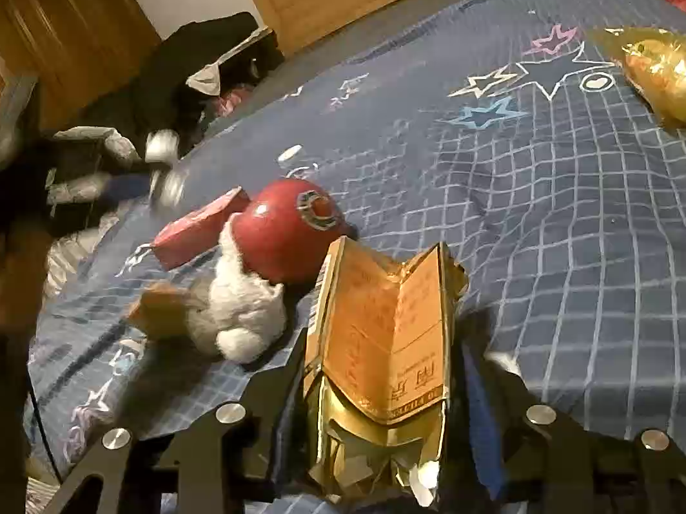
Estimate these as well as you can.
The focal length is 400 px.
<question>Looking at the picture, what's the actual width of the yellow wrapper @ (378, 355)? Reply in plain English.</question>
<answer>The yellow wrapper @ (378, 355): about 1.5in.</answer>
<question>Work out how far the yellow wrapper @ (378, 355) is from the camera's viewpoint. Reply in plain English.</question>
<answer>4.4in, roughly.</answer>
